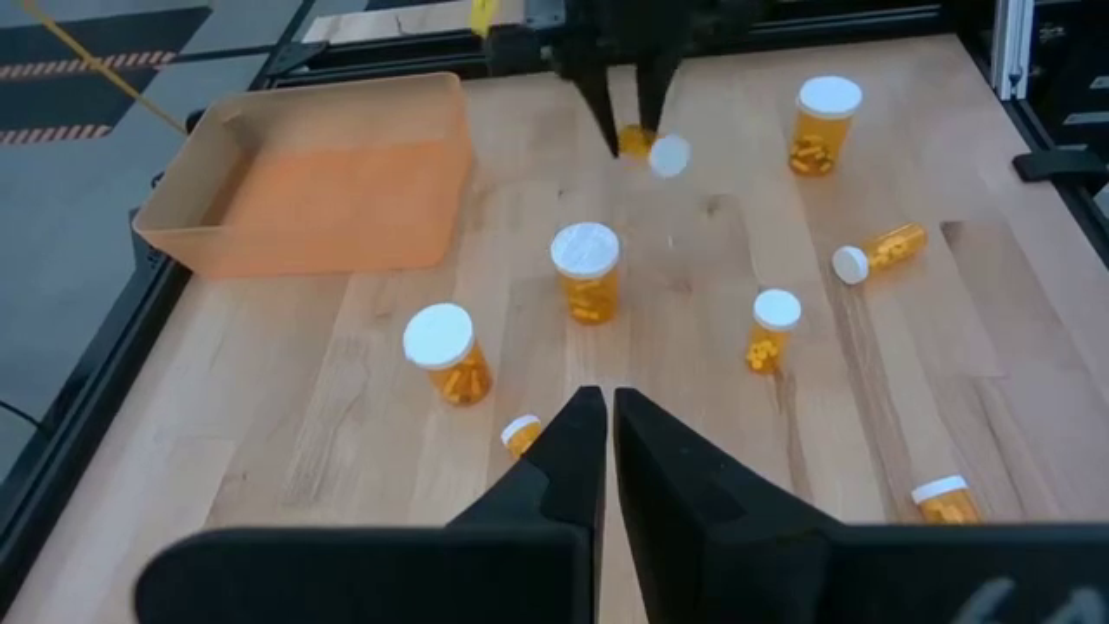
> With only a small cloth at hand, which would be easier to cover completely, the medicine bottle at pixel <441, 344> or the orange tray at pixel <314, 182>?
the medicine bottle
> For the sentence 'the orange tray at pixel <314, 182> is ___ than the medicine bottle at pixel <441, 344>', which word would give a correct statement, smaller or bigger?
bigger
